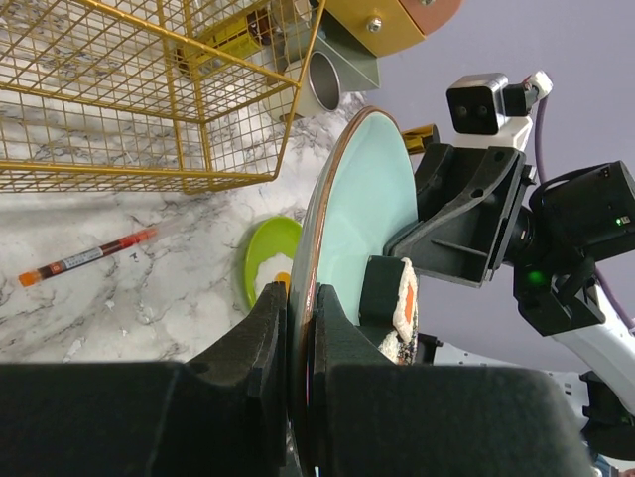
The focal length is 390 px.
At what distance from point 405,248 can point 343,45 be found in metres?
0.492

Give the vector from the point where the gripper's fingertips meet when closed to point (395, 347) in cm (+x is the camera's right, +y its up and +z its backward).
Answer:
(4.5, -3.4, -5.0)

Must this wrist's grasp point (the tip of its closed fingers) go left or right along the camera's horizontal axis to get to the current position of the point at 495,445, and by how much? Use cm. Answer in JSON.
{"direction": "right", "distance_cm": 2.0}

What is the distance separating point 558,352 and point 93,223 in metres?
0.822

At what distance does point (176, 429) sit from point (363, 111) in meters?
0.153

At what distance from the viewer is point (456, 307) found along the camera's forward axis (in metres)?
0.849

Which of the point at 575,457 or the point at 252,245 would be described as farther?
the point at 252,245

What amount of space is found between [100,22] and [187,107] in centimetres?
10.3

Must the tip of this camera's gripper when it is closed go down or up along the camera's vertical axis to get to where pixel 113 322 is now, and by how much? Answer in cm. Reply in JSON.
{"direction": "down", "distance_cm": 4.8}

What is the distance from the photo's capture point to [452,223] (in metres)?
0.264

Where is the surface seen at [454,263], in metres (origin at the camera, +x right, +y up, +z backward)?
(0.094, -0.014, -0.271)

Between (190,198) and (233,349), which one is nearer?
(233,349)

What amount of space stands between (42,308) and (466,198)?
31.5 cm

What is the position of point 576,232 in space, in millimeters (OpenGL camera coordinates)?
(200, 9, -301)

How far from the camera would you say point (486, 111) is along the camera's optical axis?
0.963 feet

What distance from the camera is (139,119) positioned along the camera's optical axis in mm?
367

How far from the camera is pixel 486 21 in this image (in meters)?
0.702

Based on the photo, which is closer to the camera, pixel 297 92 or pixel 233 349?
pixel 233 349

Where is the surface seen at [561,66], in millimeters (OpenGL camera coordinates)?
(414, 305, -663)

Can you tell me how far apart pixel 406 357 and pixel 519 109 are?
207 millimetres

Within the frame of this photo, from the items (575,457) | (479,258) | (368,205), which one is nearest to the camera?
(575,457)

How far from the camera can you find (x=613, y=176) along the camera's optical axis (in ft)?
0.908

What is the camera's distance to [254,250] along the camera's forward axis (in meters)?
0.471

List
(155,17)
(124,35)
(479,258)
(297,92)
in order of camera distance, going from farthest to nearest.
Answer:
(155,17), (124,35), (297,92), (479,258)

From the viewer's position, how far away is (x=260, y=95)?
33.9 centimetres

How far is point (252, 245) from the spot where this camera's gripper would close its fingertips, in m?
0.327

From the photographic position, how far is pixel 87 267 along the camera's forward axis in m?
0.316
